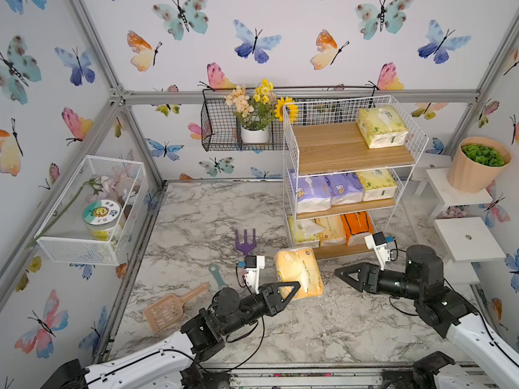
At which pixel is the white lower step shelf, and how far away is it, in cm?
(466, 239), 86.3 cm
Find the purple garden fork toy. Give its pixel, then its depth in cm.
(246, 247), 102.9 cm
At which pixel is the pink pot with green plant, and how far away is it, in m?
(477, 161), 0.793 m
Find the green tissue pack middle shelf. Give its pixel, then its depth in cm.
(381, 184), 80.1 cm
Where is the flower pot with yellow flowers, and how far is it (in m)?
(253, 111), 0.867 m
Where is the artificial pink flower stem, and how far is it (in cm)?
(102, 186), 76.5 cm
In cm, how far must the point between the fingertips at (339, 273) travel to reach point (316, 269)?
5.8
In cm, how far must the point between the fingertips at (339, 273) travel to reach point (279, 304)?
17.1
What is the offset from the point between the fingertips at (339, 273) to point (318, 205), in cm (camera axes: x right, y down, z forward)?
-4.5, -17.1, 6.1
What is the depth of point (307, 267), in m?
0.707
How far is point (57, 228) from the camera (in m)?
0.640
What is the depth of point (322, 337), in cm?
84.0
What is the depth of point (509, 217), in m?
0.856
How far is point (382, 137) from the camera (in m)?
0.707
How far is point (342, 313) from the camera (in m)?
0.880
